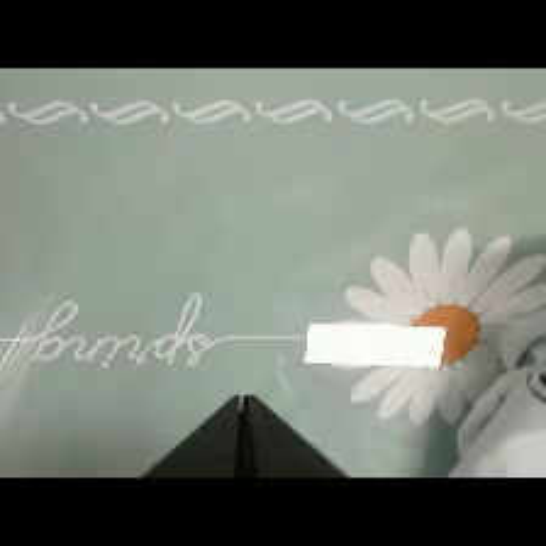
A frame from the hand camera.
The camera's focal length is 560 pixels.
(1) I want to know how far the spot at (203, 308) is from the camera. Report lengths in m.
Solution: about 0.31 m
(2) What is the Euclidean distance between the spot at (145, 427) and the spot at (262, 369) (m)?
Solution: about 0.09 m
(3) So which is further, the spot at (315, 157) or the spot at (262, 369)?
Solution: the spot at (262, 369)
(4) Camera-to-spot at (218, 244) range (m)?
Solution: about 0.29 m
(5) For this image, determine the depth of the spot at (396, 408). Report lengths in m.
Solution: about 0.33 m
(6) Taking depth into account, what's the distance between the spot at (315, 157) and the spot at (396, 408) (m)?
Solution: about 0.16 m
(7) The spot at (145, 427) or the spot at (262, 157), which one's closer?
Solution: the spot at (262, 157)
